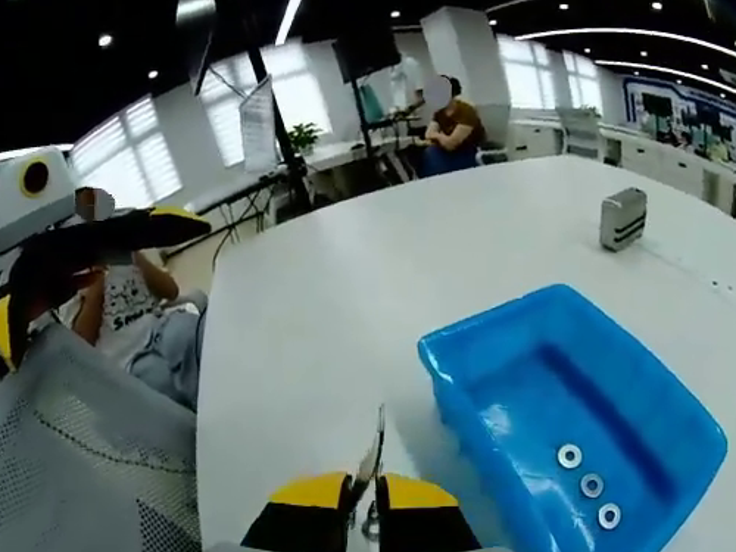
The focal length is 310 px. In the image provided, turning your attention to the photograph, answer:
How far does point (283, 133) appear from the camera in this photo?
777 mm

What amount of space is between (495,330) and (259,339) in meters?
0.228

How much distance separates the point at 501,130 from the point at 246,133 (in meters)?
1.748

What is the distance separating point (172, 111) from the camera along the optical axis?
3.118 metres

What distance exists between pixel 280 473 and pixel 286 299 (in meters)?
0.225

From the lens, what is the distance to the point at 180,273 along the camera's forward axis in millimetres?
3073

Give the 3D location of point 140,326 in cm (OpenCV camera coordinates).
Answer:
(-66.2, 12.0, 72.0)

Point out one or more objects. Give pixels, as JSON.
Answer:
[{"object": "mesh chair", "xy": [50, 492]}]

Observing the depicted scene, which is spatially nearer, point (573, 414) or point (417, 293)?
point (573, 414)

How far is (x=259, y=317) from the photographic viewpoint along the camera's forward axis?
13.38 inches

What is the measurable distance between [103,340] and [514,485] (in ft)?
3.201

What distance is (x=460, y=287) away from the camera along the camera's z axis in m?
0.306

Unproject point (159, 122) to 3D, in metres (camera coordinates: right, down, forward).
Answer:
(-2.709, -2.180, 3.099)

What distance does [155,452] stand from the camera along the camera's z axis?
16.7 centimetres

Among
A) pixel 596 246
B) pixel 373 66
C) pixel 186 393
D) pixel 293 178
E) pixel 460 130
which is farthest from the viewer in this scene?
pixel 460 130

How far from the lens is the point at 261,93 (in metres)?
0.643

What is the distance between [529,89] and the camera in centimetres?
415.6
